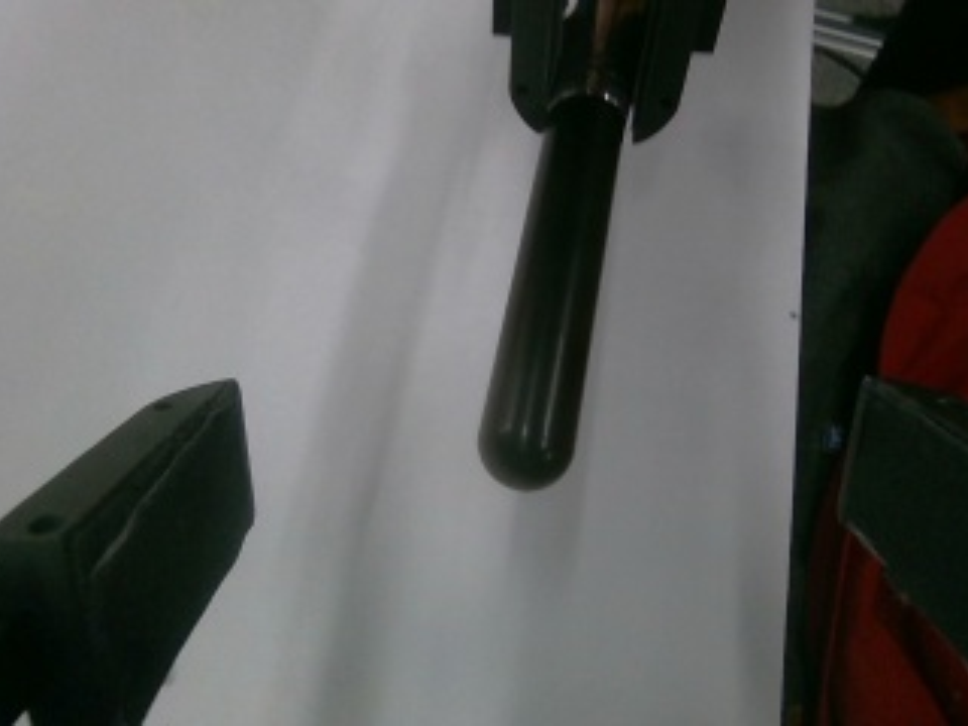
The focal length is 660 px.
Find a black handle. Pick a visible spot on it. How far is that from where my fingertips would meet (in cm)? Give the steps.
Where the fingertips would meet: at (534, 406), depth ≈ 11.4 cm
Black handle: at (542, 355), depth ≈ 10.9 cm
Forward = object depth - fingertip depth = 10.9 - 11.4 = -0.5 cm
Right of the fingertips ≈ 0.1 cm
Down from the fingertips ≈ -0.9 cm
Straight-line distance = √(forward² + right² + down²) = √((-0.5)² + 0.1² + (-0.9)²) = 1.0 cm
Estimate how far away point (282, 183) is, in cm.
19.0
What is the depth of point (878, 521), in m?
0.087
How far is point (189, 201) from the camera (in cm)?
18.4
